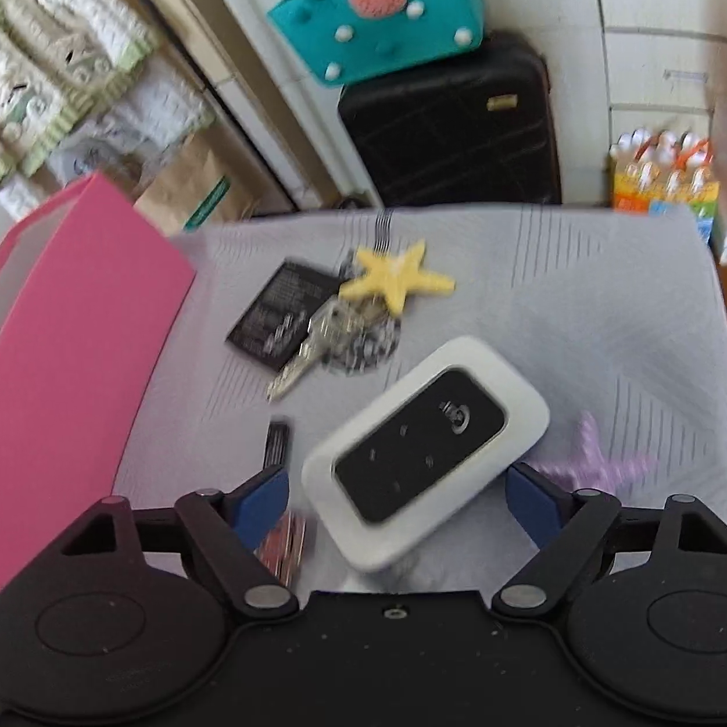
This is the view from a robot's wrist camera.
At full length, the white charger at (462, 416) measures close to 10 cm.
